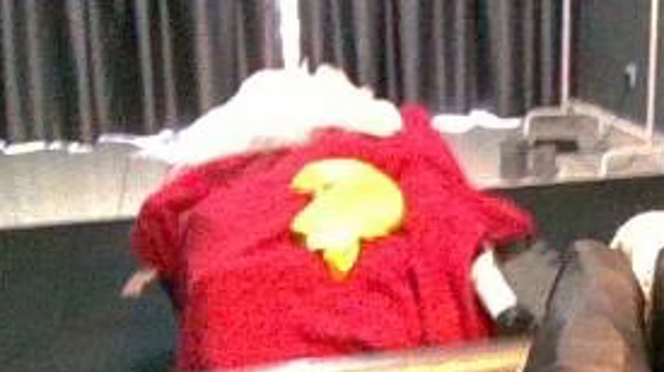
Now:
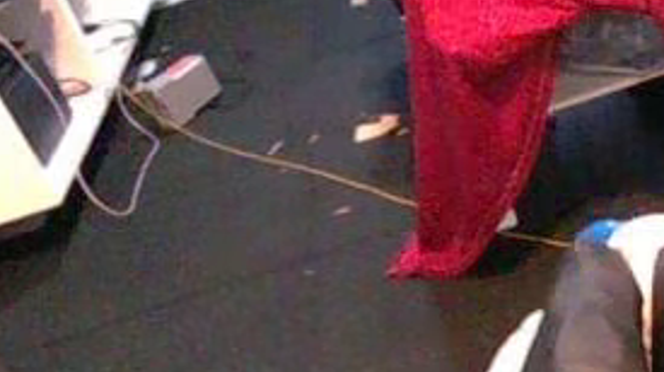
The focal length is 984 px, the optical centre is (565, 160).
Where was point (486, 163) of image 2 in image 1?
out of view
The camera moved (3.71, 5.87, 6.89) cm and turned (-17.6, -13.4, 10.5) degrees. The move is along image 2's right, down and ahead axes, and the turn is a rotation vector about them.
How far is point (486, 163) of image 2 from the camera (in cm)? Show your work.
Same point in image 1: out of view, so can't triangulate
Depth ≈ 132.3 cm
